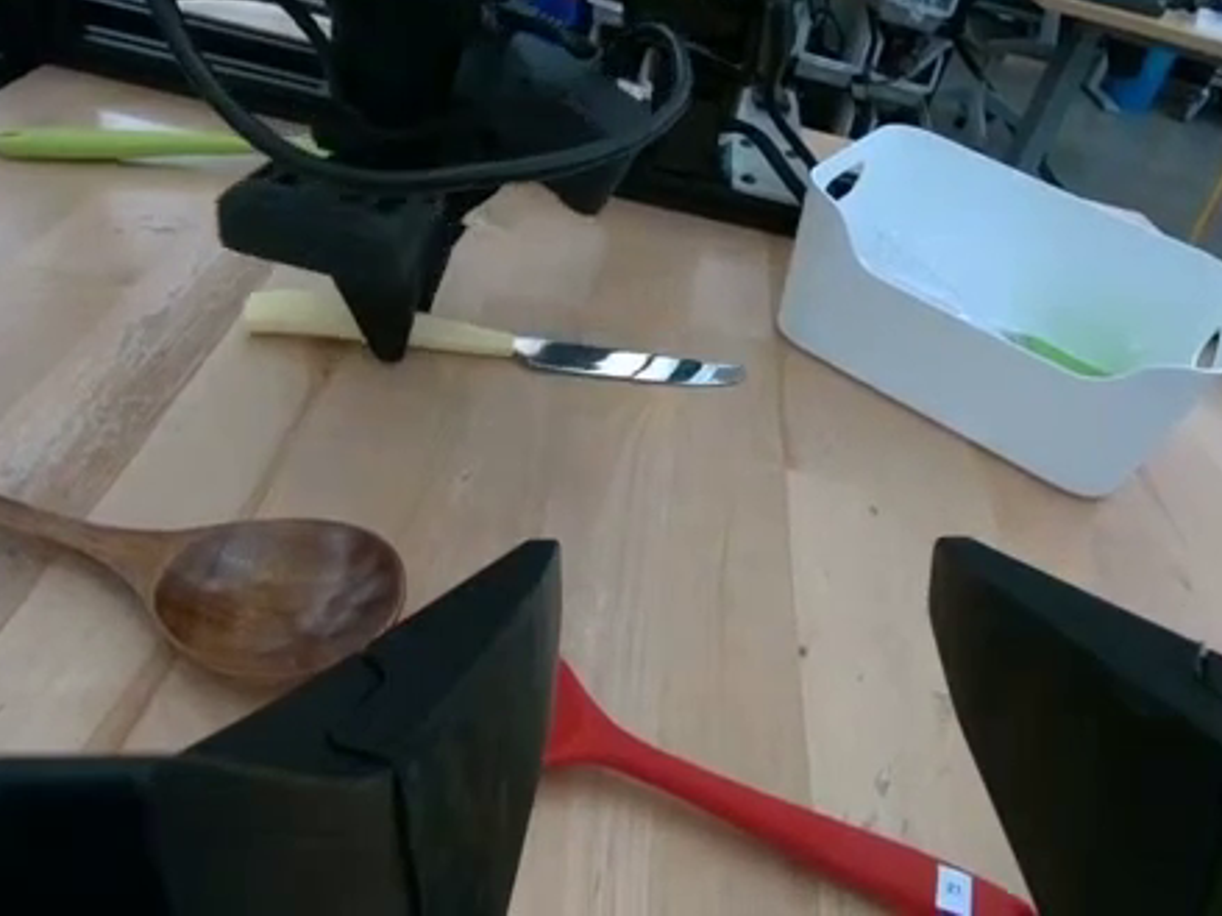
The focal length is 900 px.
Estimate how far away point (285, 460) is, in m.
0.319
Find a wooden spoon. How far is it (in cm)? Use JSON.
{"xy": [271, 594], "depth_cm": 25.7}
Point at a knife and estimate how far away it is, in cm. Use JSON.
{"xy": [282, 313], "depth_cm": 37.9}
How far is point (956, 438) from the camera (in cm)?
42.2
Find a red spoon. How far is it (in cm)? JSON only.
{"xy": [858, 858], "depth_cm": 24.3}
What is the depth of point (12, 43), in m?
0.486
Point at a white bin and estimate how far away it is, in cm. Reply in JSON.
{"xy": [958, 257], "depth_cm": 50.8}
